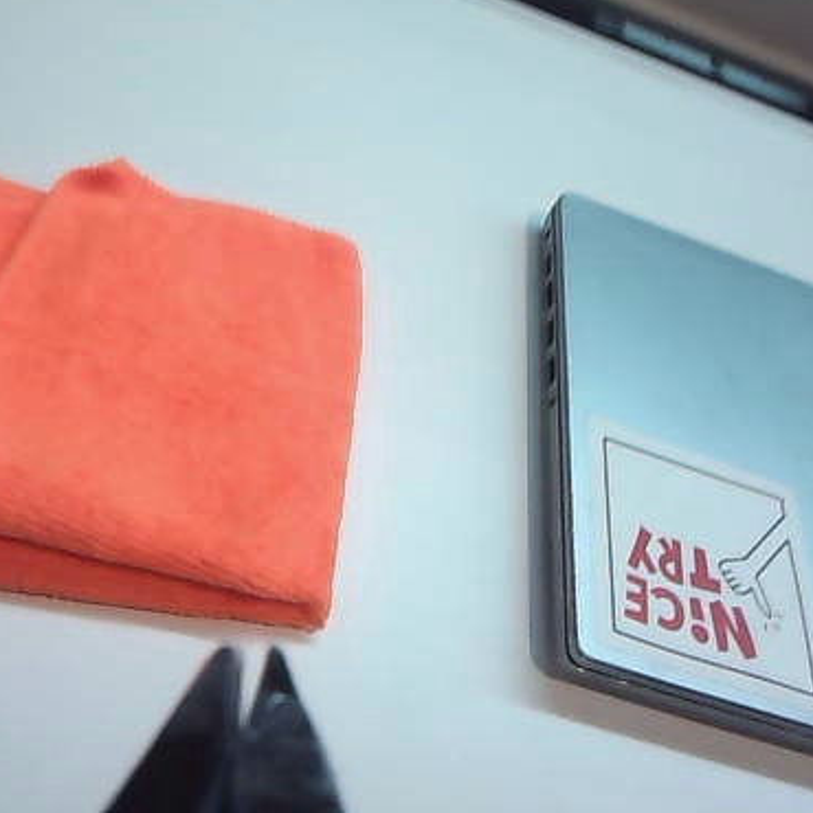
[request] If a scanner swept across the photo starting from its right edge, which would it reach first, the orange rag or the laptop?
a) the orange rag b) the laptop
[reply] b)
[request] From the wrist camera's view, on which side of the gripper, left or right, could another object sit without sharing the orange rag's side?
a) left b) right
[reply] b)
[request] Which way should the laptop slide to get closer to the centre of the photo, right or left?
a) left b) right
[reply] a)
